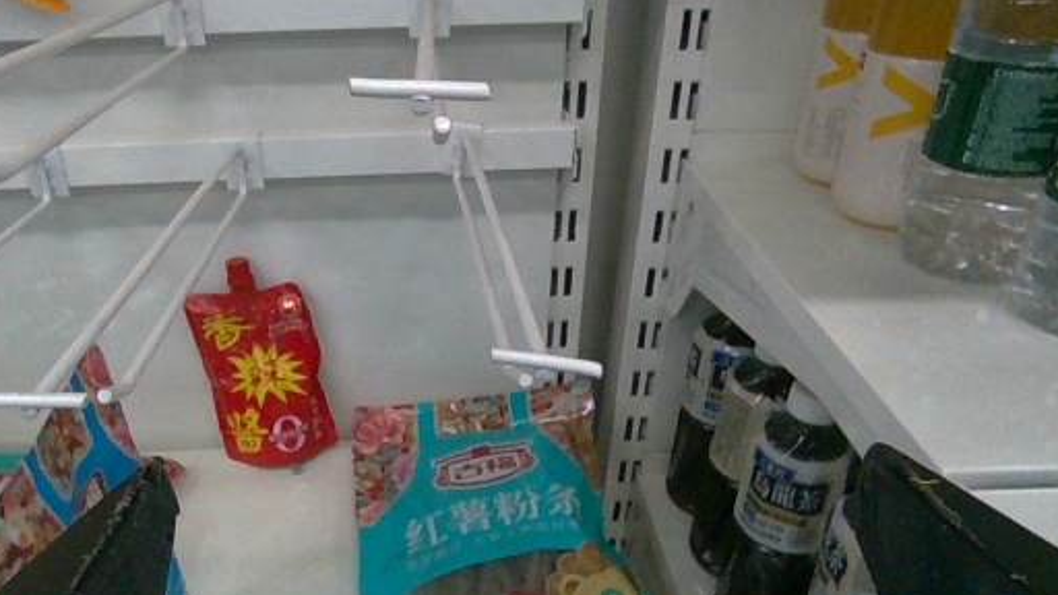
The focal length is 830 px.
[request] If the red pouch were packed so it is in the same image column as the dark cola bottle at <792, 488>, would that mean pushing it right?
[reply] yes
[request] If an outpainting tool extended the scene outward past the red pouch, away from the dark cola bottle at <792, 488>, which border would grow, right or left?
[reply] left
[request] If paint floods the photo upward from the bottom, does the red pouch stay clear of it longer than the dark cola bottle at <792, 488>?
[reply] yes
